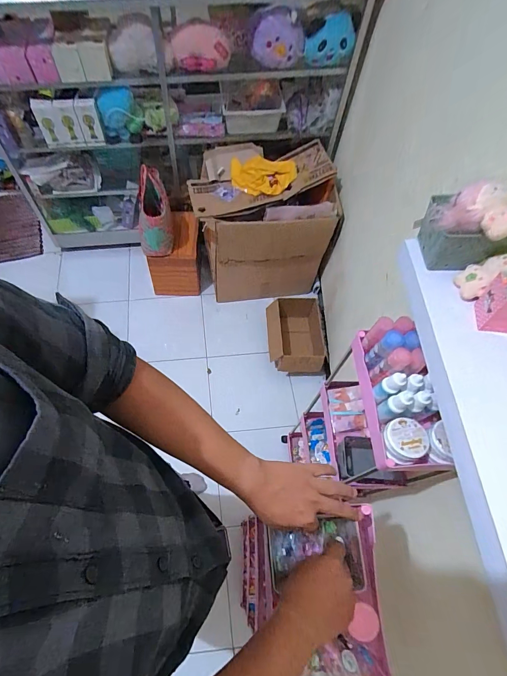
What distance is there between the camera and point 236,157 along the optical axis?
1.618m

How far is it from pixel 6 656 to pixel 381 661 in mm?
555

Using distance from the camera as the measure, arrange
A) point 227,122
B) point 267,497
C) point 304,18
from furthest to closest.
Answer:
point 227,122, point 304,18, point 267,497

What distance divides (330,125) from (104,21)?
3.260 ft

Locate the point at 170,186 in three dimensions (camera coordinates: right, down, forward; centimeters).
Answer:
(-41.9, -70.8, 171.6)

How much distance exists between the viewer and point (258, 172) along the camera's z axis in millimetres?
1549

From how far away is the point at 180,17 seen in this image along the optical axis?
125.1cm

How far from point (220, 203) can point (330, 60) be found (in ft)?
2.172

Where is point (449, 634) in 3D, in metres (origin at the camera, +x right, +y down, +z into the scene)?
(0.459, 0.705, 0.740)

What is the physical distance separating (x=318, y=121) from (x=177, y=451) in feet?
5.581

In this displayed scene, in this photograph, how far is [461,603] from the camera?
30.17 inches

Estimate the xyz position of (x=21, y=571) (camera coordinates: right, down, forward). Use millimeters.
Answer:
(-141, 143, 171)

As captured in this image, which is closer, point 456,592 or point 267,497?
point 267,497

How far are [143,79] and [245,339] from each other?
117.9 cm

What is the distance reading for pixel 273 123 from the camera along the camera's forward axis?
1.607 meters

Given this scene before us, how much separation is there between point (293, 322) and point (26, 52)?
141.1cm

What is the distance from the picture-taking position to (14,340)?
0.827 feet

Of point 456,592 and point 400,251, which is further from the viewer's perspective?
point 400,251

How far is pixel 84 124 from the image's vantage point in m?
1.338

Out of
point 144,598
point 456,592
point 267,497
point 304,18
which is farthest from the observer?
point 304,18

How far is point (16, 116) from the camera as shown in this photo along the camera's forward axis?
4.242 feet

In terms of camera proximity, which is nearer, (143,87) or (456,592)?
(456,592)

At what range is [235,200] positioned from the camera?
60.26 inches
